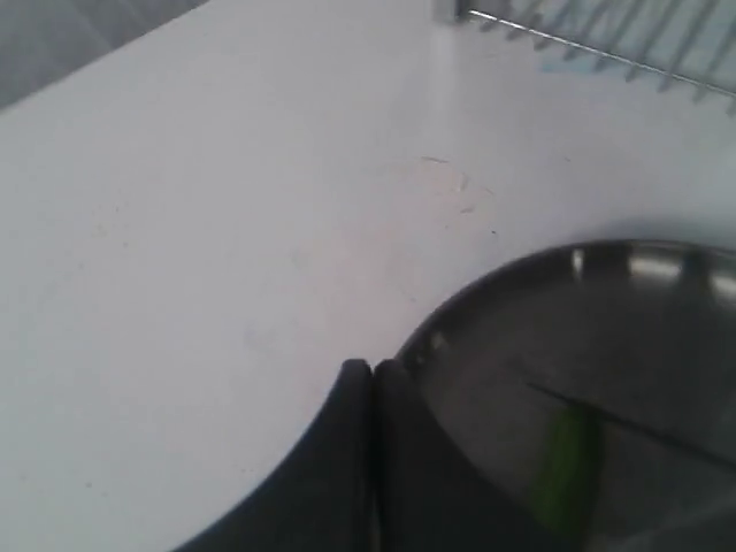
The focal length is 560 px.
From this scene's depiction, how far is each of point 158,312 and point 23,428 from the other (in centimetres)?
9.5

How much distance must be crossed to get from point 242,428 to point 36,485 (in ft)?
0.387

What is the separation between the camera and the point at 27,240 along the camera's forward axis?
1.231ft

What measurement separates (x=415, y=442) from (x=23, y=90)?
1.527ft

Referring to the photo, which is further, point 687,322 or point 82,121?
point 82,121

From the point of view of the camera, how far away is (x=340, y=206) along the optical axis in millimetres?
337

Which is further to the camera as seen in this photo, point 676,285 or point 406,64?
point 406,64

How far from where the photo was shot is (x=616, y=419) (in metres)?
0.254

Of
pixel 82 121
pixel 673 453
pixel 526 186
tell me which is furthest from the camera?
pixel 82 121

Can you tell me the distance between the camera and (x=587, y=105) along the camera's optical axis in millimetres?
333

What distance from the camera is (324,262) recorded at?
0.323m

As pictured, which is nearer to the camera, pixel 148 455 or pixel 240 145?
pixel 148 455

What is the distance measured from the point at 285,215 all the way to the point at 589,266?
173 millimetres

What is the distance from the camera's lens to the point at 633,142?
1.036ft

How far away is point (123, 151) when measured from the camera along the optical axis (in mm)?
392

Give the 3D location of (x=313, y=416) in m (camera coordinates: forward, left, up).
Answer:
(0.287, 0.027, -0.084)

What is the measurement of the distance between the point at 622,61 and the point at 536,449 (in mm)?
230

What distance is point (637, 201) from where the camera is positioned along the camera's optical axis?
29.7cm

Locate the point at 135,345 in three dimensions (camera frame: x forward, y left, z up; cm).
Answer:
(32.6, 13.2, -5.5)

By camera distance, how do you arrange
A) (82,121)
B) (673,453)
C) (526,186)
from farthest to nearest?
1. (82,121)
2. (526,186)
3. (673,453)

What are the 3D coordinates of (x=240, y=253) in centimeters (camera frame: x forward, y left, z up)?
(33.7, 7.5, -0.2)

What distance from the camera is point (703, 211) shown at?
28.8 centimetres

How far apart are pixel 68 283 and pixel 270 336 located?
14.1 cm
